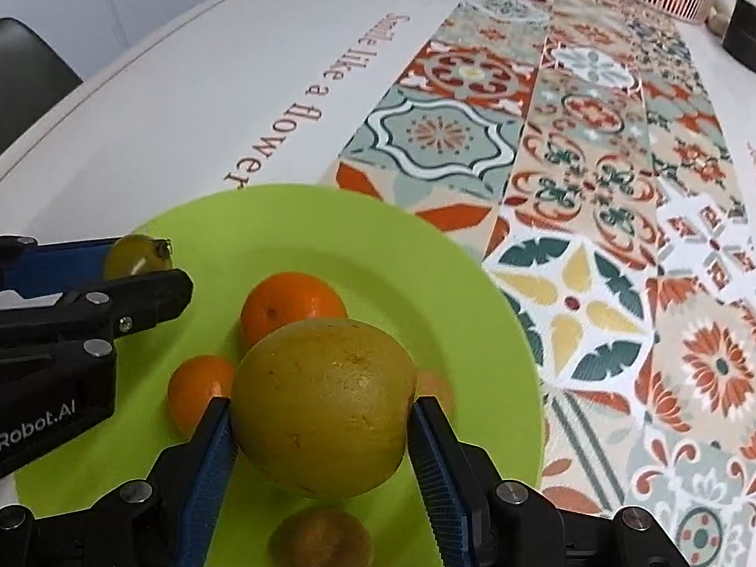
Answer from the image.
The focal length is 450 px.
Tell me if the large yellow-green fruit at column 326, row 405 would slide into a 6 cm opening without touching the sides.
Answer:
Yes.
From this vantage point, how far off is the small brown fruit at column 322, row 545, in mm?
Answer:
About 120 mm.
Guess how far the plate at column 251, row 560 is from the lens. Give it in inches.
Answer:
The depth is 5.4 in.
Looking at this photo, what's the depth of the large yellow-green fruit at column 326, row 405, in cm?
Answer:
Around 9.5 cm.
